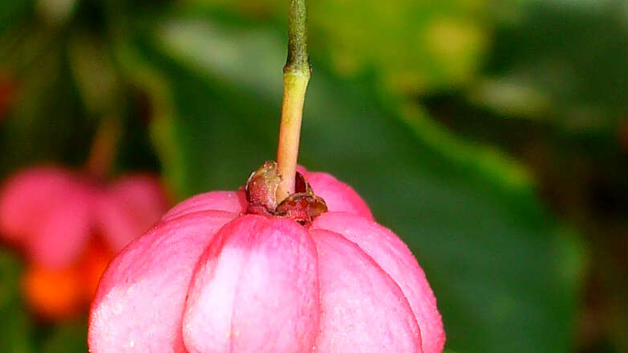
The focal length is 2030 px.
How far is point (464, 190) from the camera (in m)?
0.118
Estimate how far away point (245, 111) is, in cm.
12.5
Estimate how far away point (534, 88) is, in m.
0.146
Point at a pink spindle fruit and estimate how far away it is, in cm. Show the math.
Pixel: (270, 309)
Edges: (95, 301), (441, 325)
Size in pixels = sqrt((441 - 95)^2 + (325 - 301)^2) = 347 px
Real size: about 1.2 cm
Depth = focal length * real size / size in pixels = 2030 * 1.2 / 347 = 7.0 cm
